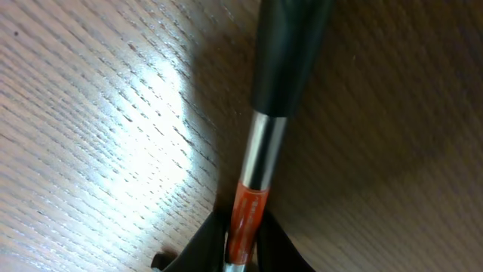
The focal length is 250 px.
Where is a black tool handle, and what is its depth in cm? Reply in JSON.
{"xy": [292, 19], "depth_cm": 5.3}
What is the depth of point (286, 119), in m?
0.066
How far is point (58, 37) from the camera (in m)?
0.063
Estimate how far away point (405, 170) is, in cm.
7.9
